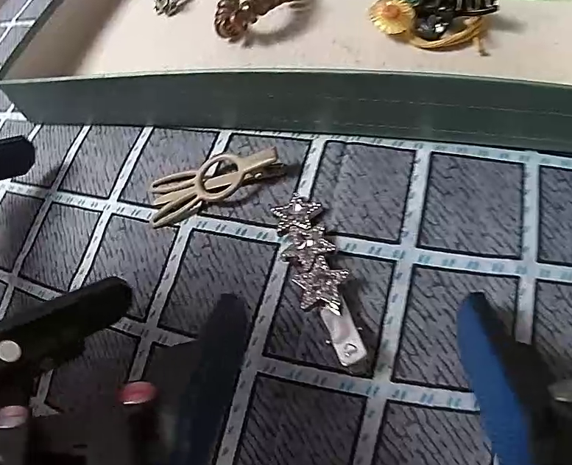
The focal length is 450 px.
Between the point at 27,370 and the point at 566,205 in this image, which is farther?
the point at 566,205

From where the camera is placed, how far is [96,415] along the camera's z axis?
77 mm

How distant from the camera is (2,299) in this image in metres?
0.173

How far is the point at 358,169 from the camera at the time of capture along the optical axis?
6.18 inches

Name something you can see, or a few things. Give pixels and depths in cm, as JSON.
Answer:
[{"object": "silver star hair clip", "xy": [320, 270], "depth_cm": 13.9}, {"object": "tray", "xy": [333, 107], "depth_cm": 15.1}]

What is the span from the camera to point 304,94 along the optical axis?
0.483ft

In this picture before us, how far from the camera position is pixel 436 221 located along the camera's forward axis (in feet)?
0.466

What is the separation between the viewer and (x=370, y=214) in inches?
5.84

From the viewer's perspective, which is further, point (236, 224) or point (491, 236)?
point (236, 224)

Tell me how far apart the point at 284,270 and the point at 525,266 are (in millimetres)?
78

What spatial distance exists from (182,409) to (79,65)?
0.215m

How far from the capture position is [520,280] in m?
0.126

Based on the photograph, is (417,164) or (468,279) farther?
(417,164)

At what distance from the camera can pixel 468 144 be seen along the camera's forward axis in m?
0.151

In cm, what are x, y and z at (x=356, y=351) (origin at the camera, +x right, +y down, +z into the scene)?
(1.9, 3.4, 12.5)

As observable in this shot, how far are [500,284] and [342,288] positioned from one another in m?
0.049

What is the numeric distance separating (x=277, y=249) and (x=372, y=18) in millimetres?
106

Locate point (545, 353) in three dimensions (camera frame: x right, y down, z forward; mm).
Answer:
(75, 37, 114)
